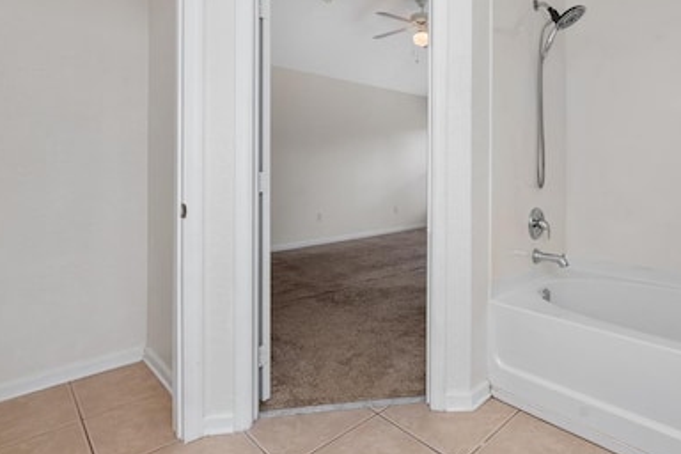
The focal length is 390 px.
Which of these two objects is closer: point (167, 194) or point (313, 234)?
point (167, 194)

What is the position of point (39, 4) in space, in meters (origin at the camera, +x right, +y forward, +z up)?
(-1.36, 2.01, 1.07)

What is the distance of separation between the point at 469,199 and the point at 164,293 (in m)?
1.60

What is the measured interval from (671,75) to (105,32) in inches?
116

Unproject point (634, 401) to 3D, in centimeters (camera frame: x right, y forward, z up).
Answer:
(107, 133, -62)

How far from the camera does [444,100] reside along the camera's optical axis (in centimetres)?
154

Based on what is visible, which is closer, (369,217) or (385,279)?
(385,279)

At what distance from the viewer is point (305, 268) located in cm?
451

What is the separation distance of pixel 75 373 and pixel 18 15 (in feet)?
5.62

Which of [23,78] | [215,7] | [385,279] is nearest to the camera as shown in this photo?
[215,7]

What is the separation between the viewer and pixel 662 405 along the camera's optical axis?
126cm

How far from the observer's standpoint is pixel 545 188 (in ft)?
6.65

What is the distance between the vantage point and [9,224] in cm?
213

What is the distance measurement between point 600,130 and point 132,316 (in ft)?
9.26

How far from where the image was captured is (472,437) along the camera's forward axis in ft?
5.23

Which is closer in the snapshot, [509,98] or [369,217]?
[509,98]

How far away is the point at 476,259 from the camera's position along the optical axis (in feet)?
5.53

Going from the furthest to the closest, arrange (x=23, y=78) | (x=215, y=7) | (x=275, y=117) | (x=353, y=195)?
(x=353, y=195) → (x=275, y=117) → (x=23, y=78) → (x=215, y=7)

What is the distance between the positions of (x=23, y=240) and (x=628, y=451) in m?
2.71

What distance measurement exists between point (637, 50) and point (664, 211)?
91cm

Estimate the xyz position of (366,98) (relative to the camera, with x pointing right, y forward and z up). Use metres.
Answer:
(0.48, 6.01, 2.08)

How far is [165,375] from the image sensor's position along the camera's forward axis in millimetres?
2247

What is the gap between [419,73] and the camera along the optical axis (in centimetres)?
596
